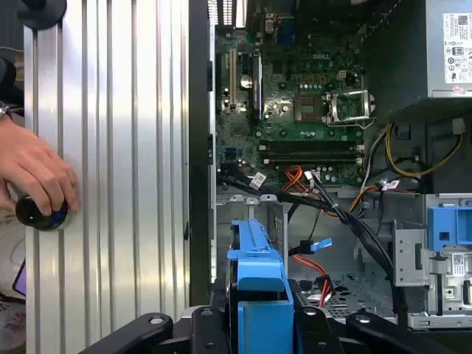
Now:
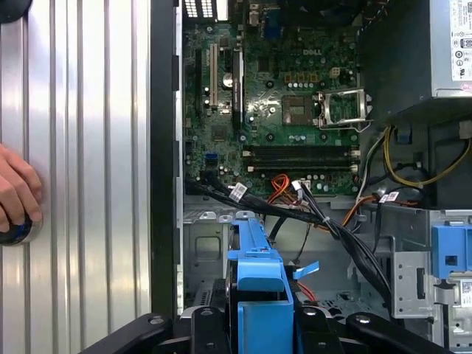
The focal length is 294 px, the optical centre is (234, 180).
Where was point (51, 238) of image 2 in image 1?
[84, 227]
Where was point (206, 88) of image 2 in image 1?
[226, 89]
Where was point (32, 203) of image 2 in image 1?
[71, 193]
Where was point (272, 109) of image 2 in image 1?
[285, 108]
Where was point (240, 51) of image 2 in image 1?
[258, 56]
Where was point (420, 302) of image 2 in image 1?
[417, 272]
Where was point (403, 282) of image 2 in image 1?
[404, 255]
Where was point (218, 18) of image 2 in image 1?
[236, 26]
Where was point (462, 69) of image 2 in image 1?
[454, 73]
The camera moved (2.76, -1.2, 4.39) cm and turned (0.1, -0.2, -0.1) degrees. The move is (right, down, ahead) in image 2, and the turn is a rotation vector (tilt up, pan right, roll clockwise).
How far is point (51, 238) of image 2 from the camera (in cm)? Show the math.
Match in image 1: (84, 227)
Lens distortion: small
Corrected for the turn = (84, 227) rotated by (-0.1, 0.2, 0.1) degrees = (85, 227)
Shift in x = 85 - 51 = 34 px
Pixels from centre = 85 - 234 = -149 px
Depth = (focal length × move right - pixels from centre × move ahead) / shift = (294 × 2.76 - (-149) × 4.39) / 34 = (811.44 - (-654.11)) / 34 = 1465.55 / 34 = 43.1 cm
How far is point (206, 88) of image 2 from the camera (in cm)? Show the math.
Match in image 1: (226, 89)
Lens distortion: small
Corrected for the turn = (226, 89) rotated by (-0.1, 0.2, 0.1) degrees = (227, 90)
Shift in x = 227 - 206 = 21 px
Pixels from centre = 227 - 234 = -7 px
Depth = (focal length × move right - pixels from centre × move ahead) / shift = (294 × 2.76 - (-7) × 4.39) / 21 = (811.44 - (-30.73)) / 21 = 842.17 / 21 = 40.1 cm
